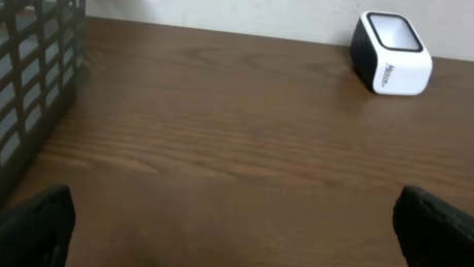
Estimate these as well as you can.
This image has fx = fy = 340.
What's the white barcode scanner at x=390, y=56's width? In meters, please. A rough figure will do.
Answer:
0.11 m
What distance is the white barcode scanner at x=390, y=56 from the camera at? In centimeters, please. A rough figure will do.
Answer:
47 cm
